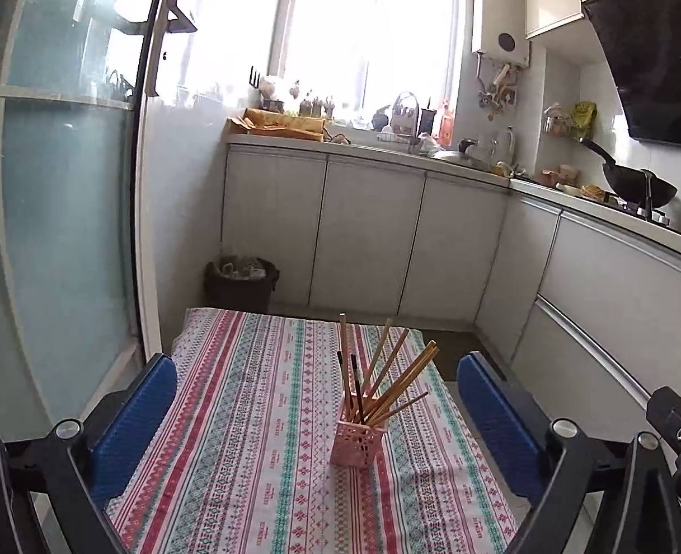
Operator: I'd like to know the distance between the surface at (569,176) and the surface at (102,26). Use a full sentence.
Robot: From the surface at (569,176) to the surface at (102,26) it is 1956 mm.
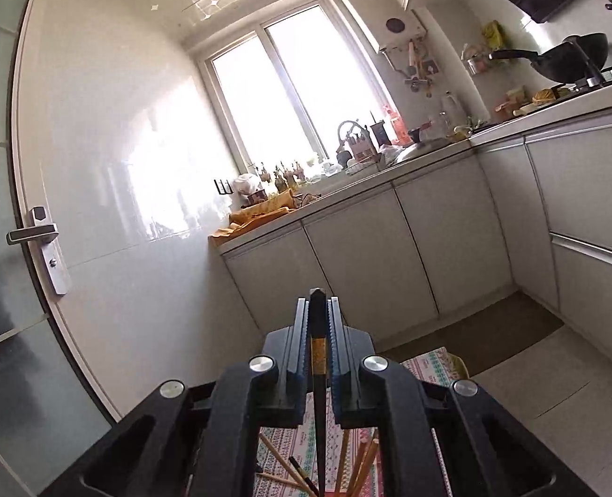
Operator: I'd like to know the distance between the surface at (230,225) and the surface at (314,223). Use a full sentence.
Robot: From the surface at (230,225) to the surface at (314,223) it is 495 mm.
